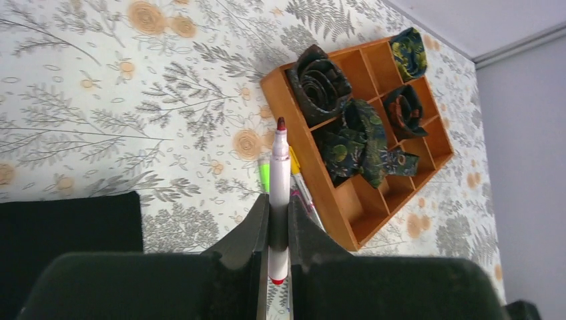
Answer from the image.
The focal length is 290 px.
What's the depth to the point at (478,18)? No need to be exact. 68cm
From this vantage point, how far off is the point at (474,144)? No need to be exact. 75cm
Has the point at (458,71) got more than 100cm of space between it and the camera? No
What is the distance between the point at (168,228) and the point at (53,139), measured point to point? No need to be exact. 13cm
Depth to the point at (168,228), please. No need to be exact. 30cm
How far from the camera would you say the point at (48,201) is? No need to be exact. 23cm
